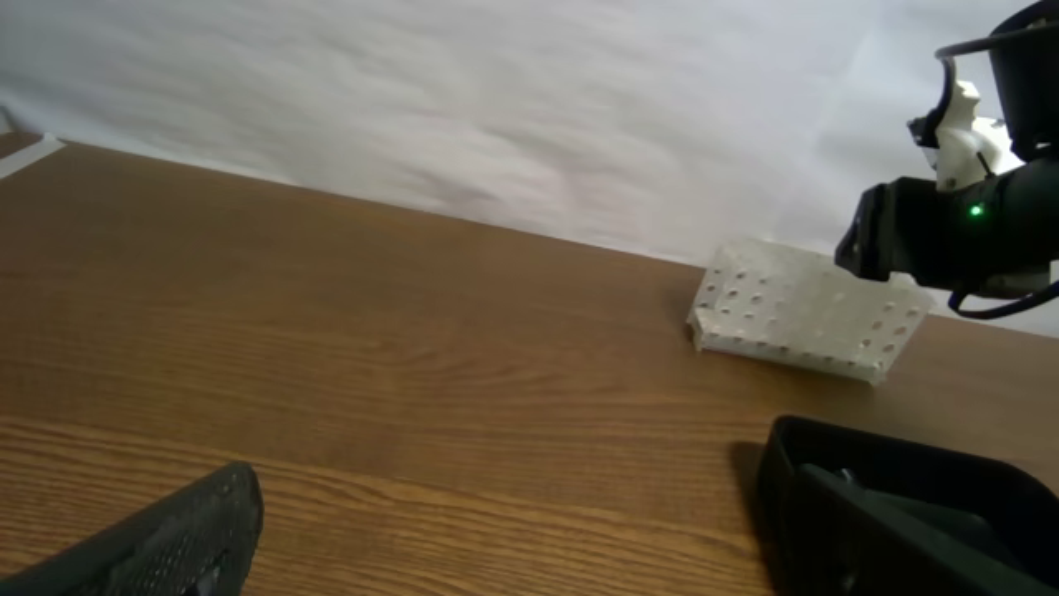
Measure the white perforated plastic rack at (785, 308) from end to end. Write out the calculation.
Real span ≈ 18.7 cm
Endpoints: (699, 288), (914, 331)
Span in pixels = sqrt((914 - 699)^2 + (331 - 288)^2) = 219 px
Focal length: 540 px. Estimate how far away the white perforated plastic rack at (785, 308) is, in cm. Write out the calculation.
Depth = focal length * real span / span in pixels = 540 * 18.7 / 219 = 46.1 cm
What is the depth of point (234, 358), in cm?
36.2
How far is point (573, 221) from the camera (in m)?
0.63
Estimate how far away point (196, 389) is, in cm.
33.3
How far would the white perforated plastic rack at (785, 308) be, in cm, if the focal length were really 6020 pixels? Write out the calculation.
Depth = focal length * real span / span in pixels = 6020 * 18.7 / 219 = 514.0 cm
